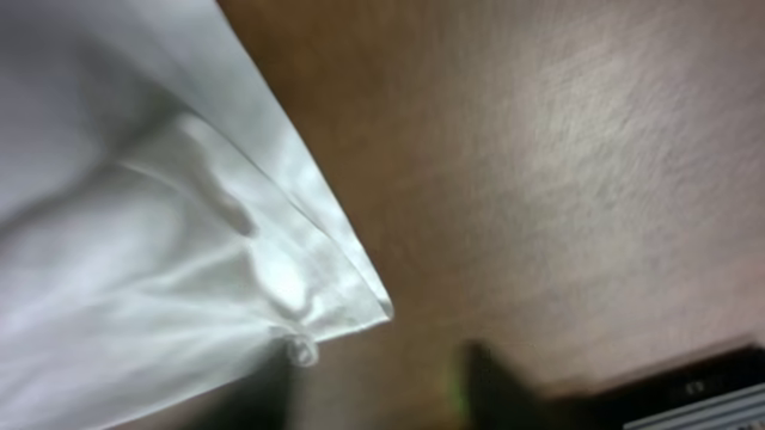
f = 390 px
Query: Looking at the image, how far left or right of the fingertips is the white cloth at [182, 251] (inches)? No need to be exact.
Result: 3 to the left
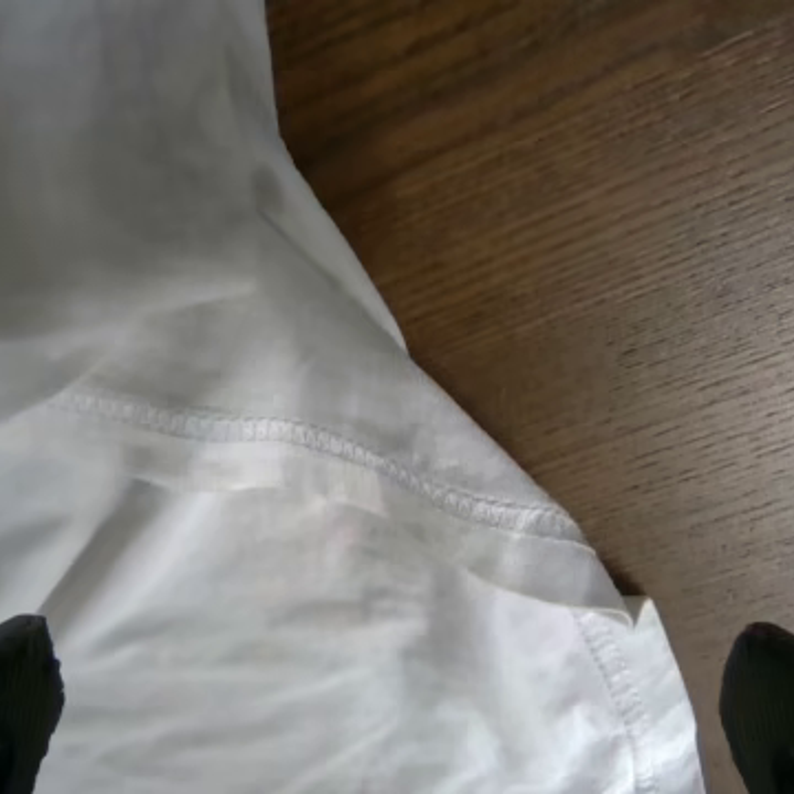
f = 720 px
Query: Looking at the image, how far left or right of the fingertips is the white cloth at [76, 411] (inches)? No need to be exact.
Result: 3 to the left
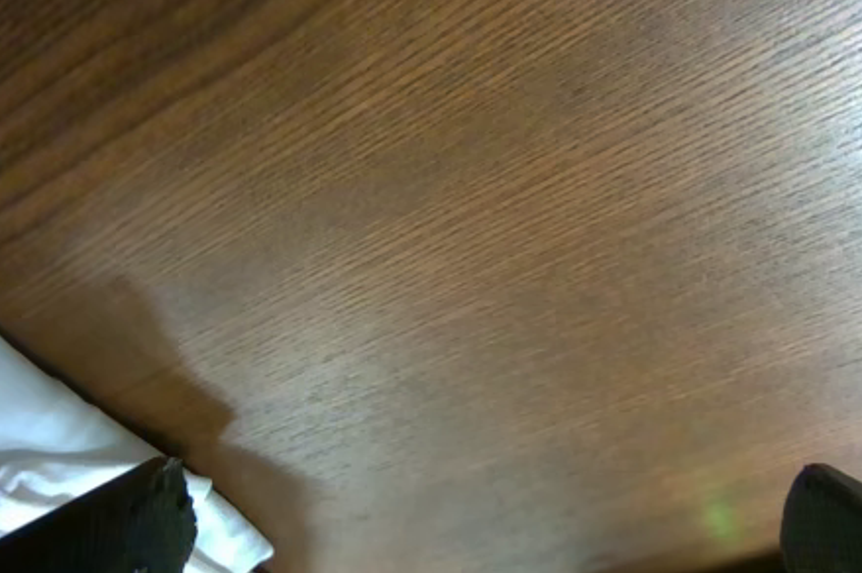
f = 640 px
Query: Looking at the image, how far left or right of the fingertips is the white cloth at [14, 446] (inches)? No need to be exact.
Result: 7 to the left
